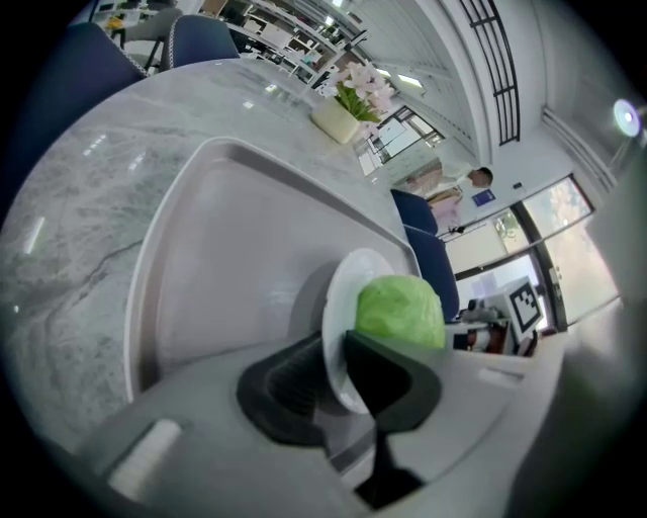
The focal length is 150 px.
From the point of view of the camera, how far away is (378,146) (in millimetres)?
3941

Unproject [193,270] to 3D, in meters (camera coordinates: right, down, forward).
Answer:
(-0.082, 0.007, 0.073)

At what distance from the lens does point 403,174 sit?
332.5cm

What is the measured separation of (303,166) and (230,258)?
178 mm

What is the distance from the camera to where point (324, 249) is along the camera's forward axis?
156 mm

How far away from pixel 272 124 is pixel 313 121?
0.602ft

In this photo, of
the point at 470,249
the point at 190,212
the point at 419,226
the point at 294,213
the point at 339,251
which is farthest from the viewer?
the point at 470,249

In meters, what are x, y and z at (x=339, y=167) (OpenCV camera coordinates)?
(0.019, -0.189, 0.290)

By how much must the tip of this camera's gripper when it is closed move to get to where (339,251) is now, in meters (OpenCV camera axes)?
(0.003, -0.061, 0.063)

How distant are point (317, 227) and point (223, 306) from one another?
11.5cm

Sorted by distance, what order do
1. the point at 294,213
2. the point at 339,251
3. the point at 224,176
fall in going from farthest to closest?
1. the point at 339,251
2. the point at 294,213
3. the point at 224,176

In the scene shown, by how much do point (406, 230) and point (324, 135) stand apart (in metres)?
0.417

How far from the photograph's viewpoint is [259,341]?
3.44 inches

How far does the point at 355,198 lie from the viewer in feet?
0.921

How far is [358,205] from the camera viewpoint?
27.8 cm

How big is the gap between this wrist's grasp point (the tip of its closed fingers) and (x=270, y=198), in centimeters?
12.6

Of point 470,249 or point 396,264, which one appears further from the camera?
point 470,249

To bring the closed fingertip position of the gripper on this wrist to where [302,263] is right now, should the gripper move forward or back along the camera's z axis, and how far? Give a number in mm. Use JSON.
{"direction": "forward", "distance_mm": 23}

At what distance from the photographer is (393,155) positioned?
3.656 metres

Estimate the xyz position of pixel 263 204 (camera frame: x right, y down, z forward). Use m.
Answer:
(-0.057, -0.046, 0.122)

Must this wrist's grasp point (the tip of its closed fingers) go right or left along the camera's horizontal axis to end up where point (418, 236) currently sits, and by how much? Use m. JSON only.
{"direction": "right", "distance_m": 0.314}

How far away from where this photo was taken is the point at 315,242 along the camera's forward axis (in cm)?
15.2

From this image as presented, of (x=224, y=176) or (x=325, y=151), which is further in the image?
(x=325, y=151)

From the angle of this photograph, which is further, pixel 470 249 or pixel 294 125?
pixel 470 249

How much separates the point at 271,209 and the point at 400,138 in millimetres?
5217

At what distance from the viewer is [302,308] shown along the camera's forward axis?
119 millimetres

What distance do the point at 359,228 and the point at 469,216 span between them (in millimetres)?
3758
